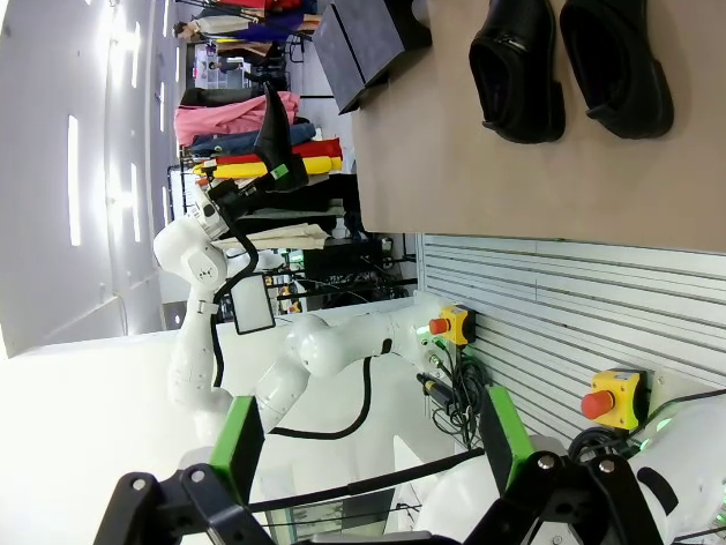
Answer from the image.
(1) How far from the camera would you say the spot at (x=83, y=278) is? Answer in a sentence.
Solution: The distance from the camera to the spot at (x=83, y=278) is 3.31 meters.
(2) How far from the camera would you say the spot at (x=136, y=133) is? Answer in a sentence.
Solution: The distance from the camera to the spot at (x=136, y=133) is 4.60 meters.
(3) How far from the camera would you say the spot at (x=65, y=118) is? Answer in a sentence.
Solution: The distance from the camera to the spot at (x=65, y=118) is 2.98 meters.
